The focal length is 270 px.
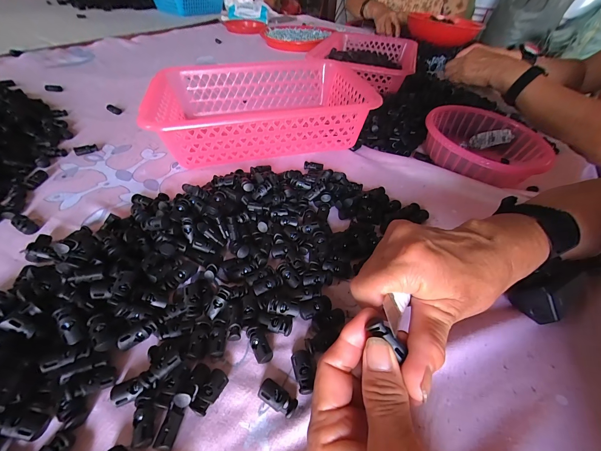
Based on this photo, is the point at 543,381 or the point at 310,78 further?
the point at 310,78

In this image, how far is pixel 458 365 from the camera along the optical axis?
21.0 centimetres

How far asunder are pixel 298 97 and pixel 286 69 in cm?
4.8

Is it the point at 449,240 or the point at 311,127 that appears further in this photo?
the point at 311,127

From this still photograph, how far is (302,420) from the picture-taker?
180 millimetres

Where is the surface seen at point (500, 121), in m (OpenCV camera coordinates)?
(0.314, -0.164, 0.421)

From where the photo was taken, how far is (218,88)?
45.3 cm

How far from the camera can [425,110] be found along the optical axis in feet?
1.525

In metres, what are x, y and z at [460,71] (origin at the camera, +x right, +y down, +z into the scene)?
(0.339, -0.325, 0.569)

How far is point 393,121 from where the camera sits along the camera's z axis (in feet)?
1.485

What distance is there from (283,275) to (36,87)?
24.69 inches

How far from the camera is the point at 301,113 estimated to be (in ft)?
1.062

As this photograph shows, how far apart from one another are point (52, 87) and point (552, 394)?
81.9 cm

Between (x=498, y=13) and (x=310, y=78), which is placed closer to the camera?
(x=310, y=78)

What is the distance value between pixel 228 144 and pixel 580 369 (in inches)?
15.98

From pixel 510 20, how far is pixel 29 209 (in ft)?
6.538

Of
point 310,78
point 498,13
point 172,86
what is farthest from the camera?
point 498,13

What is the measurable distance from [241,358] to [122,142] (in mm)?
371

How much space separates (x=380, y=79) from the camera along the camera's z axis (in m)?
0.505

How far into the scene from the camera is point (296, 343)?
0.705 ft

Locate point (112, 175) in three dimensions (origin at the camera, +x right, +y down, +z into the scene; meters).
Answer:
(-0.244, -0.065, 0.348)

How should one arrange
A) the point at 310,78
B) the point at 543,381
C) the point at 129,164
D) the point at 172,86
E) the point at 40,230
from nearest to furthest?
the point at 543,381 → the point at 40,230 → the point at 129,164 → the point at 172,86 → the point at 310,78

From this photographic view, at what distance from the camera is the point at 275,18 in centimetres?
111.9
